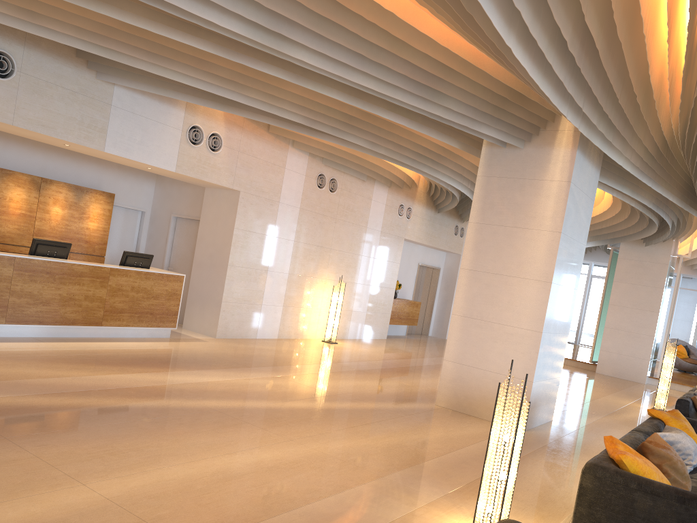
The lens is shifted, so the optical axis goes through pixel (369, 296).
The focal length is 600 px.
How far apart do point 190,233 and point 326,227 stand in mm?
2737

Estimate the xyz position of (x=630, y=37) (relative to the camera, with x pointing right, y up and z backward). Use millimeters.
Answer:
(2290, 2266, -5292)

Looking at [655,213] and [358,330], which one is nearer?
[655,213]

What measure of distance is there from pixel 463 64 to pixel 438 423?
4.01 metres

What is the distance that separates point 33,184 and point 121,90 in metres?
2.64

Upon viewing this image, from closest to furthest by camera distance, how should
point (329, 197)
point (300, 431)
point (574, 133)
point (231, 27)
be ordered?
point (231, 27) < point (300, 431) < point (574, 133) < point (329, 197)

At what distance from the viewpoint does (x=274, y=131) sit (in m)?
10.8

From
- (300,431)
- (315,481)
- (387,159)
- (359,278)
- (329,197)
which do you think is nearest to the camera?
(315,481)

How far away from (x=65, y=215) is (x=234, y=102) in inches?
153

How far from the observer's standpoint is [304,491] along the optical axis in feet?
14.1

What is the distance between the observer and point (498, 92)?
22.2 ft

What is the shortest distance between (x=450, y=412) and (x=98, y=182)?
25.2ft

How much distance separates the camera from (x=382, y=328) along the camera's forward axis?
49.6 feet

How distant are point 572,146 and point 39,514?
262 inches

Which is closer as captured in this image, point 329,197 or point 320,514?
point 320,514

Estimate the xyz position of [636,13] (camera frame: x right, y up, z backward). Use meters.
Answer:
(2.37, 2.50, -5.35)

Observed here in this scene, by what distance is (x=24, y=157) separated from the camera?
32.5 feet

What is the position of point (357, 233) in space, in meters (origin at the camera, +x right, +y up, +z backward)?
(-0.28, 1.42, -13.54)

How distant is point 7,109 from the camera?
23.6ft

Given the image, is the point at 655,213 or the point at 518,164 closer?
the point at 518,164

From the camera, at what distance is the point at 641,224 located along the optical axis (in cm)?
1357

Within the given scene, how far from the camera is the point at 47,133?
761 cm

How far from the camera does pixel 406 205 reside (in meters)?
15.1
